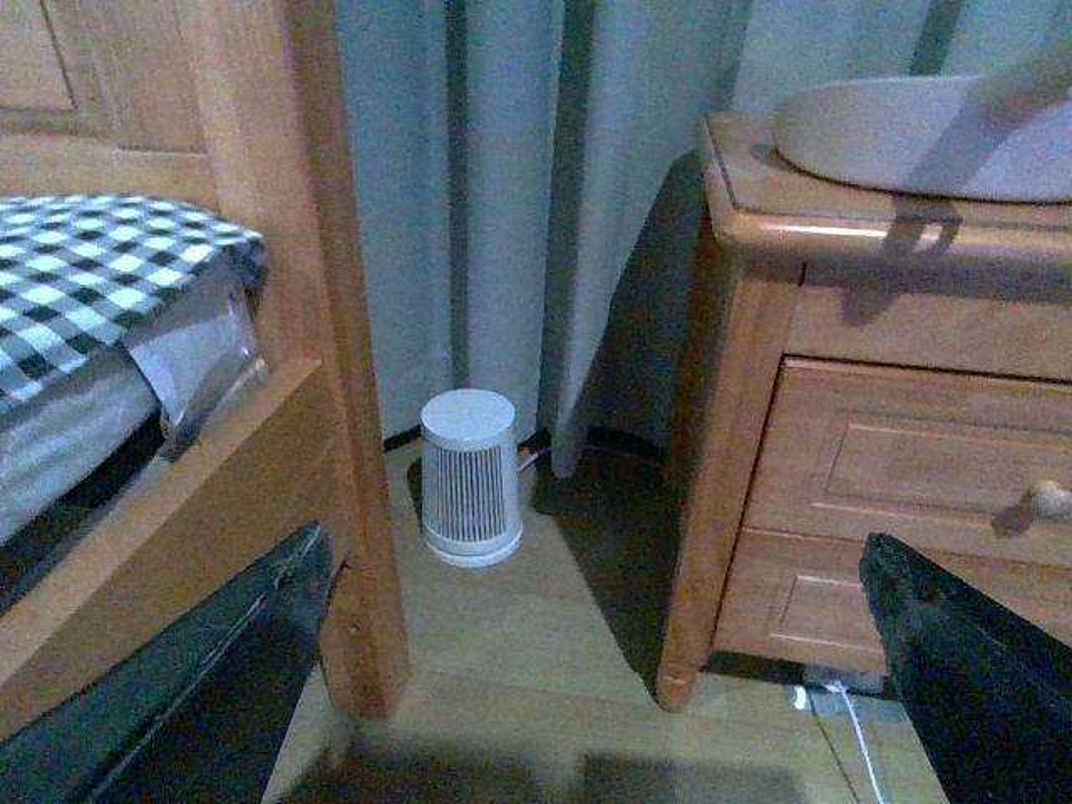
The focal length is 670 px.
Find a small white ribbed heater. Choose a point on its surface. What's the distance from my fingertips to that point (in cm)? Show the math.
Where the fingertips would meet: at (592, 551), depth ~ 10.2 cm
Small white ribbed heater: at (469, 476), depth ~ 78.3 cm
Ahead = object depth - fingertip depth = 78.3 - 10.2 = 68.1 cm
Right of the fingertips ~ -8.4 cm
Down from the fingertips ~ 5.5 cm
Distance = sqrt(ahead**2 + right**2 + down**2) = sqrt(68.1**2 + (-8.4)**2 + 5.5**2) = 68.8 cm
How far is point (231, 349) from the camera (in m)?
0.364
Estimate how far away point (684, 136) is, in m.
0.740
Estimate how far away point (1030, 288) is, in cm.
38.5
